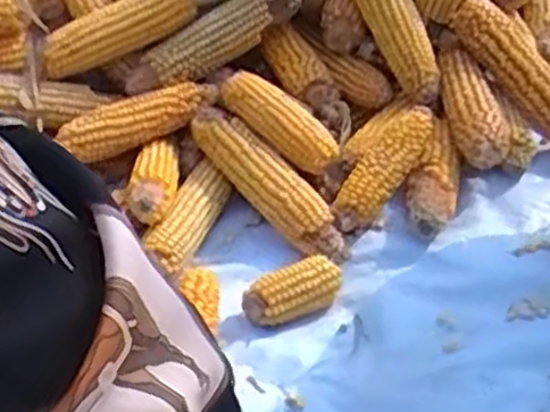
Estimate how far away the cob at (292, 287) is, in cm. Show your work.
Endpoints: (244, 313), (342, 272)
Real span ≈ 9.5 cm
Apparent span = √((342 - 244)² + (313 - 272)²) = 106 px
Focal length ≈ 840 px
Distance = focal length · real span / apparent span = 840 · 9.5 / 106 = 75.3 cm
